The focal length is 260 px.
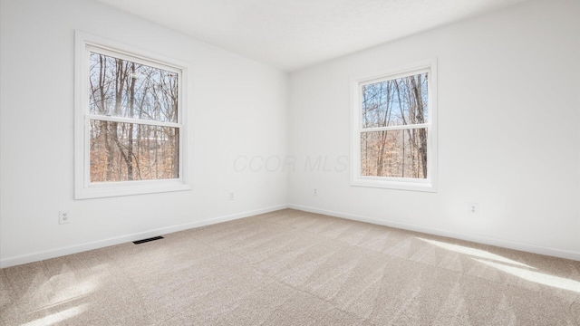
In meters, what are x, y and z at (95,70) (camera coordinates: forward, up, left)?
(2.80, 0.99, 2.08)

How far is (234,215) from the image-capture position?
4.01m

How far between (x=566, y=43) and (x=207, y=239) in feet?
13.5

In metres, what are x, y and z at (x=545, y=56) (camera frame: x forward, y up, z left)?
(2.55, 1.04, -2.49)

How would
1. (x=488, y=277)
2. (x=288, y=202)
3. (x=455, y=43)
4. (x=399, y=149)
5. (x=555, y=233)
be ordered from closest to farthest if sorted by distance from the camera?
(x=488, y=277), (x=555, y=233), (x=455, y=43), (x=399, y=149), (x=288, y=202)

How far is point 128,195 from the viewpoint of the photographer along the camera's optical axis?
294 cm

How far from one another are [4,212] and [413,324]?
3273 mm

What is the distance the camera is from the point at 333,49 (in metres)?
3.82

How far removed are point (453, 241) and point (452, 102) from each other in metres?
1.61

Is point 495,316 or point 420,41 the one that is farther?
point 420,41

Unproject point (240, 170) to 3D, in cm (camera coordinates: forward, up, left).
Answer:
(414, -12, 78)

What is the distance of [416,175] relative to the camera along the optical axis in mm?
3533

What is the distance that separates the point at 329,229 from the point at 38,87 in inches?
134

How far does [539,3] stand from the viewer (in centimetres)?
258

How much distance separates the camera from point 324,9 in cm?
280

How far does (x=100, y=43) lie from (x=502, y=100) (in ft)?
14.0

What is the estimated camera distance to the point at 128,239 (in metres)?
2.92

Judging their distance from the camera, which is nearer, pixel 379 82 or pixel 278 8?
pixel 278 8

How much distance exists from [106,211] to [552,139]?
4551 millimetres

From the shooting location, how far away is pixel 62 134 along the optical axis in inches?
99.3

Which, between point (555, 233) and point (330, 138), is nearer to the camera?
point (555, 233)

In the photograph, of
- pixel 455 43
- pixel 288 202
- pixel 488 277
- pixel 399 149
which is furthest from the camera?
pixel 288 202

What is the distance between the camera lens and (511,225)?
274 cm
